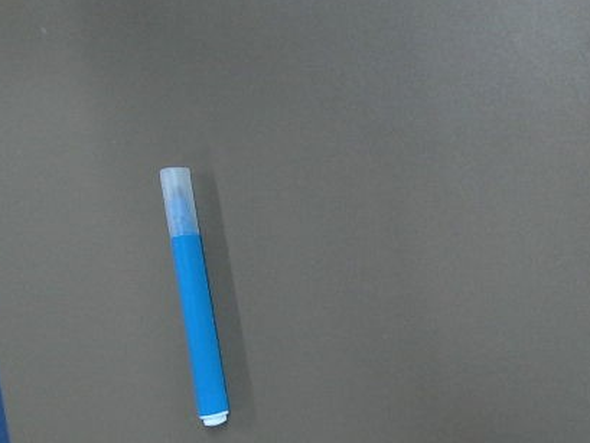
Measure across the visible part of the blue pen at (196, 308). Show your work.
Real size ≈ 13.3 cm
Endpoints: (174, 168), (215, 424)
Size in the image = √((215 − 174)² + (424 − 168)²) = 259 px
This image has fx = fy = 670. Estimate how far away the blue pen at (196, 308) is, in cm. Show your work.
Distance from the camera = focal length × real size ÷ size in the image = 670 × 13.3 ÷ 259 = 34.4 cm
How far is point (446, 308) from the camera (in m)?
0.331
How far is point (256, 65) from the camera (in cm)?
34.5
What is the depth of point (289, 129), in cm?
34.3
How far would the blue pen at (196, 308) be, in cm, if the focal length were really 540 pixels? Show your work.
Distance from the camera = focal length × real size ÷ size in the image = 540 × 13.3 ÷ 259 = 27.7 cm
